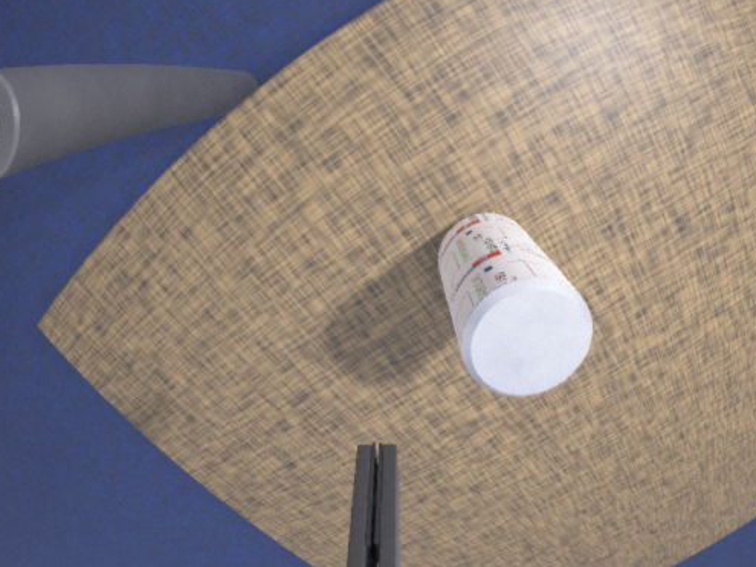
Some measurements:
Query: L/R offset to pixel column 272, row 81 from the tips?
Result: 0.074 metres to the left
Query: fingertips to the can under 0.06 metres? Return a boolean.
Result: False
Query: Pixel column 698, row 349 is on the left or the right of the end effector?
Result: Right
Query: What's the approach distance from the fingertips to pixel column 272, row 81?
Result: Around 0.208 metres
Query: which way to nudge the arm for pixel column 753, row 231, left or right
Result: Right
